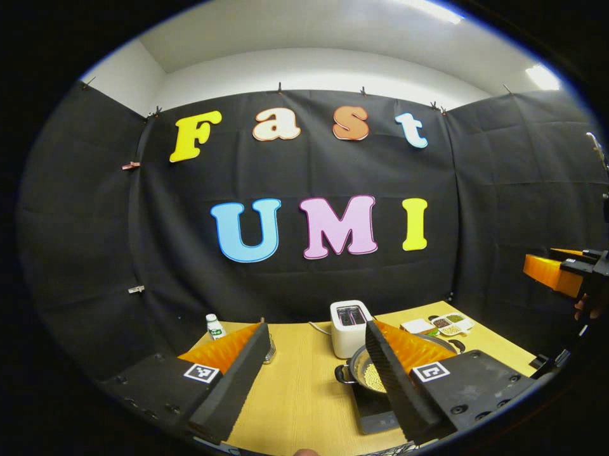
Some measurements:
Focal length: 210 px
The camera's distance to the spot at (241, 102) comes out to 35.6in.
The spot at (241, 334) is at a depth of 4.7in.
From where the picture was taken, the spot at (372, 124) is about 36.6in away.
The camera sees the spot at (311, 116) at a depth of 36.3in.
The camera's distance to the spot at (409, 110) comes out to 36.5in.
Measured in 3D, the distance from the spot at (241, 102) to the spot at (409, 110) is 38.8in.
A string stretched from the spot at (372, 124) to the spot at (241, 334) would measure 45.4in.
The scene depth at the spot at (280, 130) is 36.3in.
